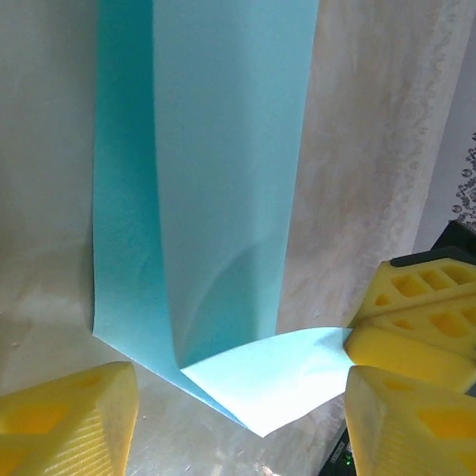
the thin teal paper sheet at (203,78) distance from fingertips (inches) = 3
